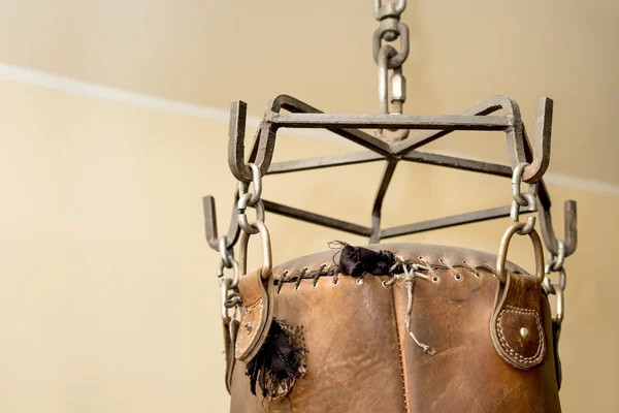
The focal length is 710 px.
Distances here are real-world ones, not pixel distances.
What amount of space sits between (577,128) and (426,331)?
1.29 m

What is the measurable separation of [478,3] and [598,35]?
0.36 m

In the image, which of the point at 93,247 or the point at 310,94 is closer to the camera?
the point at 93,247

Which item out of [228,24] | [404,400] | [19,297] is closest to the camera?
[404,400]

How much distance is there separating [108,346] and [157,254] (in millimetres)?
214

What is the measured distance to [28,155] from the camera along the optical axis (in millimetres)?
1399

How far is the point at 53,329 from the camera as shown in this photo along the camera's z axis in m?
1.35

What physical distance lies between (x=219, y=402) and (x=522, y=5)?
46.8 inches

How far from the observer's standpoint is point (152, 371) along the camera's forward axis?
56.4 inches

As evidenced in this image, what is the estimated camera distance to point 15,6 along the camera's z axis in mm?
1403

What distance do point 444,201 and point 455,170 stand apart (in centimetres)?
9

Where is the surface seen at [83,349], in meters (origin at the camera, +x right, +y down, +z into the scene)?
(-0.44, 0.28, 1.37)

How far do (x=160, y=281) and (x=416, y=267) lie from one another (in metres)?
0.79

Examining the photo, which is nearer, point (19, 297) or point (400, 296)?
point (400, 296)

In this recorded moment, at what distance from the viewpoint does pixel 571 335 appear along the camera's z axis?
180 cm

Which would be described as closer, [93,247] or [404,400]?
[404,400]

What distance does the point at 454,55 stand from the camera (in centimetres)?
178

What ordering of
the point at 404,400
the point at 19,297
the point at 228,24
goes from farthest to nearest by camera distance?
the point at 228,24 > the point at 19,297 > the point at 404,400

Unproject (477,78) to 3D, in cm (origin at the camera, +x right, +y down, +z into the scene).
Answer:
(43, -33, 182)

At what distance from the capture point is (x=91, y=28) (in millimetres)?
1487

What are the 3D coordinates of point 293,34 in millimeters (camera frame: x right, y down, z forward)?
(-37, -397, 1639)

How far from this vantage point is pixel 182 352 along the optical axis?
147 centimetres

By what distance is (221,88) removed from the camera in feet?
5.33
